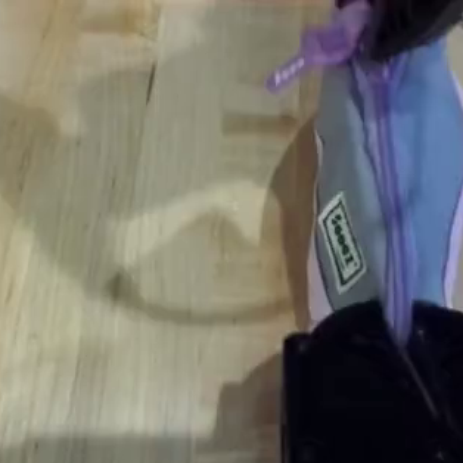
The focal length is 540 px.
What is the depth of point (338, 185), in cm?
21.3
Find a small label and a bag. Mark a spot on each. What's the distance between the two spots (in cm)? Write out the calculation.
Small label: at (345, 255), depth ≈ 21.1 cm
Bag: at (391, 120), depth ≈ 19.9 cm
Offset across the image ≈ 5.2 cm
Depth offset = 21.1 - 19.9 = 1.2 cm
Distance = √(offset across the image² + depth offset²) = √(5.2² + 1.2²) = 5.3 cm
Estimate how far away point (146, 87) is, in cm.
32.0
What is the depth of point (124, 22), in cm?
33.4
